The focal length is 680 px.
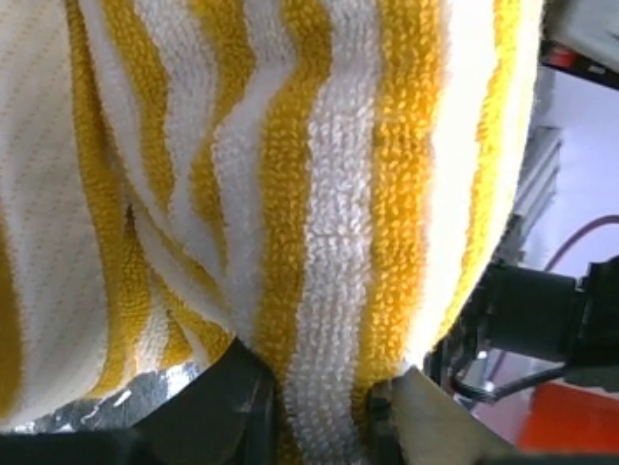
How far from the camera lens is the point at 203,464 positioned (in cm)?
6.8

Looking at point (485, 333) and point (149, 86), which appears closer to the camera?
point (149, 86)

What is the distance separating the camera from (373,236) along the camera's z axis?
106 mm

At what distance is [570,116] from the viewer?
2.369 ft

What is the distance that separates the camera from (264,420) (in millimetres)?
90

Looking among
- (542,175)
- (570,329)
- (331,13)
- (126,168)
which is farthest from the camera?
(542,175)

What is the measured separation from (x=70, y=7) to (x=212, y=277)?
53 millimetres

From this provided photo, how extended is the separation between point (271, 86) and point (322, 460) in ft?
0.201

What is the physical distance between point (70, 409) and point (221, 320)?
64mm

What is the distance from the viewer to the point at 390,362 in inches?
4.09

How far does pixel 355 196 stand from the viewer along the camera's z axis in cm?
10.4

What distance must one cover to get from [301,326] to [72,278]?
46 millimetres

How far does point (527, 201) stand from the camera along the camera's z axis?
61.8 cm

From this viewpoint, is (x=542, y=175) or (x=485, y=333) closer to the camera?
(x=485, y=333)

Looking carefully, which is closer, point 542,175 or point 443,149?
point 443,149

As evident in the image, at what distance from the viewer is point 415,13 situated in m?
0.102

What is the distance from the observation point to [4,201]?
0.118 m

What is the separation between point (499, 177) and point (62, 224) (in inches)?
3.08

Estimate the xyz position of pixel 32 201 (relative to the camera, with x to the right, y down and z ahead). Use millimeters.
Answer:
(-48, -5, 120)

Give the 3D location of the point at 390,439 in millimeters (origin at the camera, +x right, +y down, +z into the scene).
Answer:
(10, 24, 80)

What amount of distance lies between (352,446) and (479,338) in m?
0.384

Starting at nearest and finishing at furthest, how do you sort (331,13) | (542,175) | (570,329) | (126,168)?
(331,13), (126,168), (570,329), (542,175)

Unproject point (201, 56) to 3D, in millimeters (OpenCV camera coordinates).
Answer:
(-18, -29, 114)
